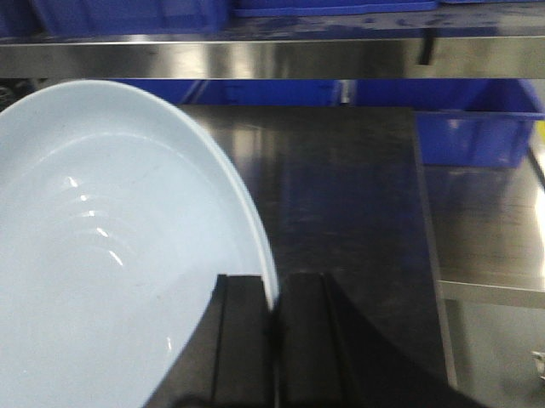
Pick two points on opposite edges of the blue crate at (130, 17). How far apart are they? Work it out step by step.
True size ≈ 29.1 cm
Endpoints: (40, 17), (227, 17)
Size in pixels = 227 - 40 = 187 px
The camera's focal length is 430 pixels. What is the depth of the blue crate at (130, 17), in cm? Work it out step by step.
Distance = focal length * true size / size in pixels = 430 * 29.1 / 187 = 66.9 cm
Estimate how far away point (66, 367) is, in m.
0.160
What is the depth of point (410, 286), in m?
0.366
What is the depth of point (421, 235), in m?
0.408
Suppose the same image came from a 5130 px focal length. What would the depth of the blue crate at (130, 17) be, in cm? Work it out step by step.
Distance = focal length * true size / size in pixels = 5130 * 29.1 / 187 = 798.3 cm
